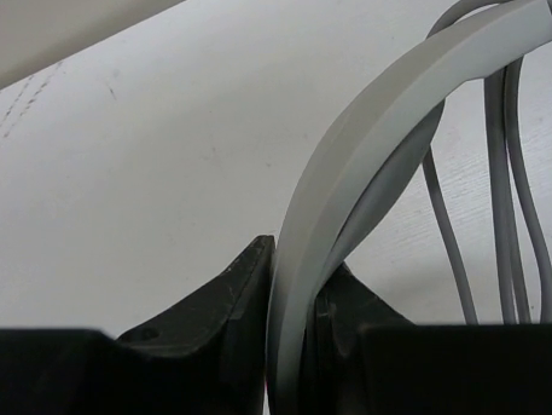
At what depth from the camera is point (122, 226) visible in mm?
482

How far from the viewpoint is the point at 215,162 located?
47.1 cm

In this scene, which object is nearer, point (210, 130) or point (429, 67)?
point (429, 67)

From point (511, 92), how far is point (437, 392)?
12.1 cm

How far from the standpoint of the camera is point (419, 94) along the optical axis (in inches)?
3.68

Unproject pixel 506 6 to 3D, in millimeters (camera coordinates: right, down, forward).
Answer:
(50, -43, 96)

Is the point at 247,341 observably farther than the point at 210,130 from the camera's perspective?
No

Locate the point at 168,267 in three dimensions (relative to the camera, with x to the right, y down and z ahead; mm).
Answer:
(-101, 57, 463)

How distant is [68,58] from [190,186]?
0.212m

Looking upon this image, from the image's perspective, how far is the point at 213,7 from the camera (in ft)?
1.649

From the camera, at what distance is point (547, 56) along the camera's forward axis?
410mm

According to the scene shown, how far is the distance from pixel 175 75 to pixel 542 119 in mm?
362

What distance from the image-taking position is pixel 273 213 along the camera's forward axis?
0.448 meters

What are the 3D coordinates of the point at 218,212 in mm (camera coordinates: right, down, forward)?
(-55, 4, 461)

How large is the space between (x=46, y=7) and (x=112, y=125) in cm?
12.7

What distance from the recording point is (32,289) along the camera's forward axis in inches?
19.46

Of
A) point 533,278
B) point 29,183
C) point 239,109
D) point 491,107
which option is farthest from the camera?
point 29,183

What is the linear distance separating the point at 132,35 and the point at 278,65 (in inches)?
6.70

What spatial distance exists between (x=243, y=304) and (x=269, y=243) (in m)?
0.044

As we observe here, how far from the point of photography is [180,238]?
1.527 feet

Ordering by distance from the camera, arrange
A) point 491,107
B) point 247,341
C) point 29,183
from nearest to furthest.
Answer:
point 247,341
point 491,107
point 29,183

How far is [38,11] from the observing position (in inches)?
18.82

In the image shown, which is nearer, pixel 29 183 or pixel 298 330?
pixel 298 330
